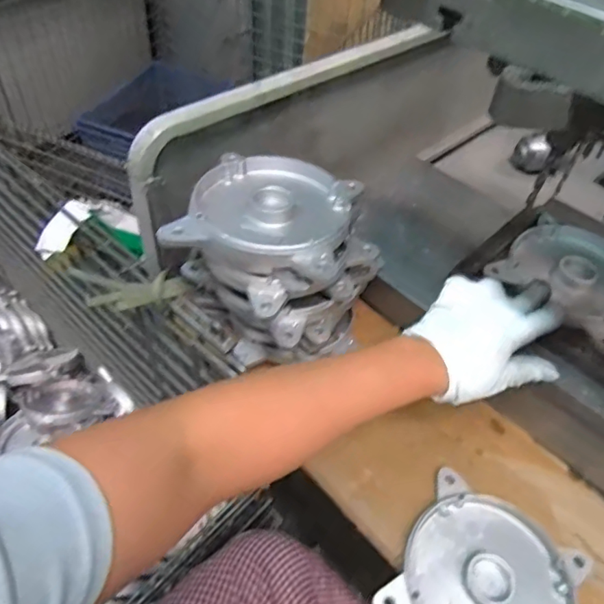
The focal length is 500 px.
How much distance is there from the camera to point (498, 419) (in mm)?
544

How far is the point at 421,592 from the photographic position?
1.382 ft

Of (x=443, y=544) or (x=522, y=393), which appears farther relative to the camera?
(x=522, y=393)

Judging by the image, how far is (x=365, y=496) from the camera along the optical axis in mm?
484

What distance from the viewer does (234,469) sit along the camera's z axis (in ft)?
1.072

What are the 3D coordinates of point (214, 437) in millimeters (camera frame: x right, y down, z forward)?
(-55, 85, 320)

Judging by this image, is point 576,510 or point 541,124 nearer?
point 541,124

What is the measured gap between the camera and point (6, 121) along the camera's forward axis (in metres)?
1.430

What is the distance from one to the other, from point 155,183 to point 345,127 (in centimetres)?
33.3

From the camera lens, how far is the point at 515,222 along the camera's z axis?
586 mm

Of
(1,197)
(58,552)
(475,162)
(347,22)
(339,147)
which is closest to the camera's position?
(58,552)

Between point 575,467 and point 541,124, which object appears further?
point 575,467

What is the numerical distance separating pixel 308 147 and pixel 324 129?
3.4cm

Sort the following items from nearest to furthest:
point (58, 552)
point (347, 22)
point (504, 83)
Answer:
point (58, 552) → point (504, 83) → point (347, 22)

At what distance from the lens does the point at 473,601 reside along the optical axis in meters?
0.421

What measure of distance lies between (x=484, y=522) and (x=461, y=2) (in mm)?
430

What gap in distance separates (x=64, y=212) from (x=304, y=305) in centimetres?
32.6

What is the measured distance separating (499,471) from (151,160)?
0.461 metres

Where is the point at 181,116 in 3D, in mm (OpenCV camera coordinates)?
(-116, -179, 482)

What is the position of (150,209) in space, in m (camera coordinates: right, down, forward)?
(-0.153, -0.094, 0.511)

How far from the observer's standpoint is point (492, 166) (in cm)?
100.2

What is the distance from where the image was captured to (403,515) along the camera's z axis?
47.5 cm

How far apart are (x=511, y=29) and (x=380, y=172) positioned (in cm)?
59.9
